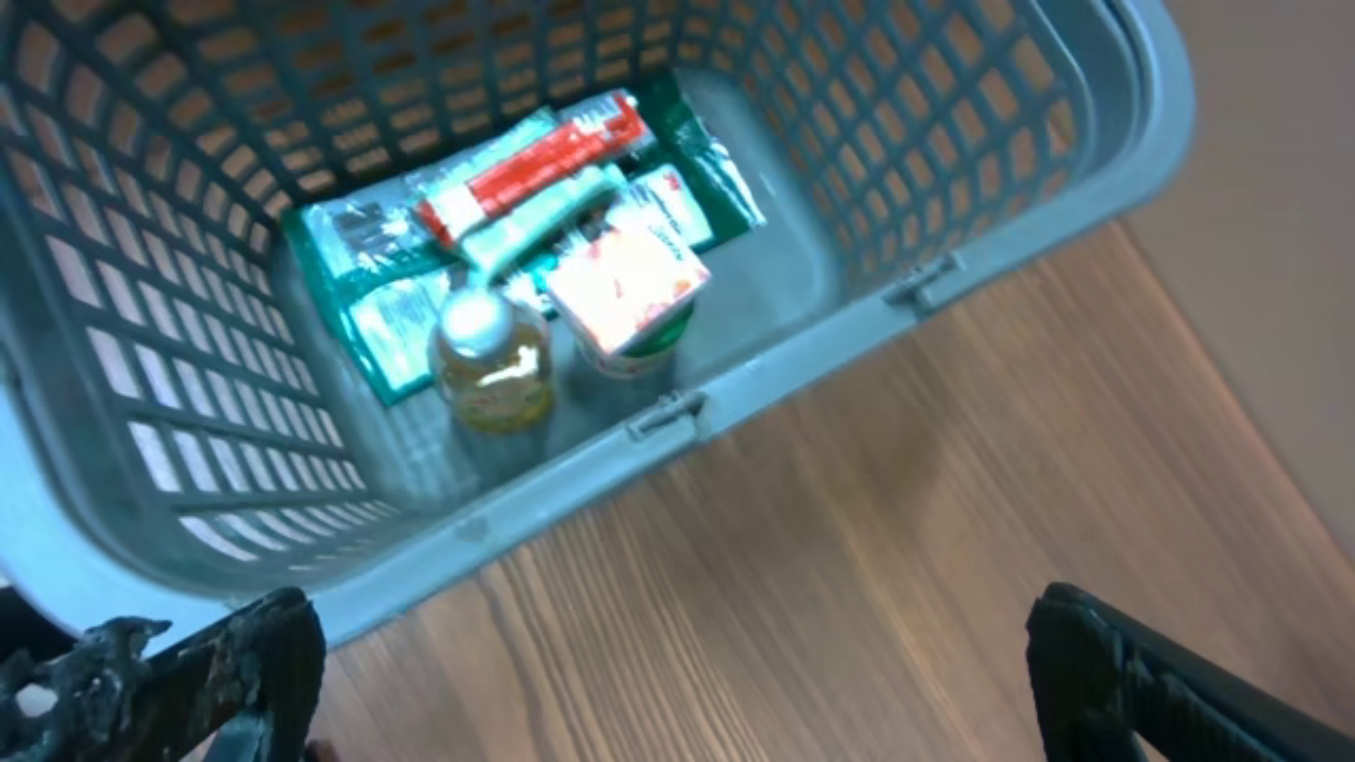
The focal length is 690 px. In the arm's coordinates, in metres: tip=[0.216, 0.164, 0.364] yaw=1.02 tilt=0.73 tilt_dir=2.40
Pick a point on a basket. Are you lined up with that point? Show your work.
Basket: at (943, 128)
Spot straight below the gripper: (581, 573)
Error right in the image ≈ 0.179 m
Error up in the image ≈ 0.240 m
Image right, in the arm's axes = (cos(yaw), sin(yaw)) = (cos(1.02), sin(1.02)) = (0.523, 0.852)
Image up, in the arm's axes = (-sin(yaw), cos(yaw)) = (-0.852, 0.523)
Move = error right × image right + error up × image up = 0.179 × (0.523, 0.852) + 0.240 × (-0.852, 0.523) = (-0.111, 0.278) m
Target = tip + move = (0.216, 0.164) + (-0.111, 0.278) = (0.105, 0.442) m
Length of the move = √((-0.111)² + 0.278²) = 0.299 m
Lined up (within 0.02 m)? 0.299 ≥ 0.02, so no
